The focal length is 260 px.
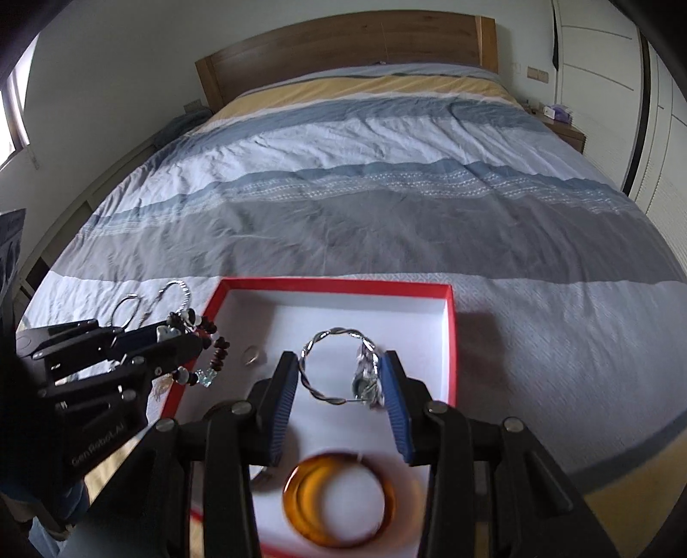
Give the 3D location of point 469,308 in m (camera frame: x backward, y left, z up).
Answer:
(-0.203, -0.109, -0.017)

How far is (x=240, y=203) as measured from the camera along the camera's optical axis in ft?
1.274

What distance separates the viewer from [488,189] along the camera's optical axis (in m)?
0.313

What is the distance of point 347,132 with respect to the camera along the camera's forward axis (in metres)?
0.545

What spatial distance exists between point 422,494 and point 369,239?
0.244m

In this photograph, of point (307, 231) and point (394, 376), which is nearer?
point (394, 376)

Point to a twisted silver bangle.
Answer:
(332, 368)

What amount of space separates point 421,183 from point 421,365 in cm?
26.7

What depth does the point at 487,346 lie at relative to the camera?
18.0cm

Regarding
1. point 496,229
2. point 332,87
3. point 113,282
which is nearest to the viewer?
point 496,229

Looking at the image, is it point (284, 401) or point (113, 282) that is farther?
point (113, 282)

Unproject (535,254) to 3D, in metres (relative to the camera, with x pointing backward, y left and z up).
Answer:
(-0.226, -0.212, 0.037)

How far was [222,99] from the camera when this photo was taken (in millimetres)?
1319

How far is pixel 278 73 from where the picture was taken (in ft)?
3.846

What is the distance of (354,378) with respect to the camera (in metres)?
0.188

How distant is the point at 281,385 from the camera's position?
0.094 meters

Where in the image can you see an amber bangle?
[338, 502]

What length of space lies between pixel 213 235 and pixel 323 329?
0.234 meters

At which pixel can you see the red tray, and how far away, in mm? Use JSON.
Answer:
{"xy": [335, 283], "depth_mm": 210}

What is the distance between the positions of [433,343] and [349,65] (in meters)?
1.593
